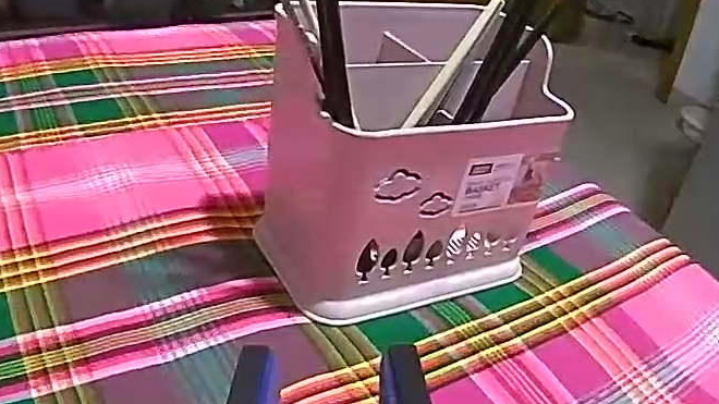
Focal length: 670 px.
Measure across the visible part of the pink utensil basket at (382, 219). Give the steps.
Physical size: about 17.8 cm
Opposite edges: (399, 310), (431, 4)
Apparent size = sqrt((431 - 399)^2 + (310 - 4)^2) = 308 px
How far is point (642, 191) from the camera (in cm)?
211.5
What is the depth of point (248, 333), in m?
0.32
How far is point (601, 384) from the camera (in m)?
0.33
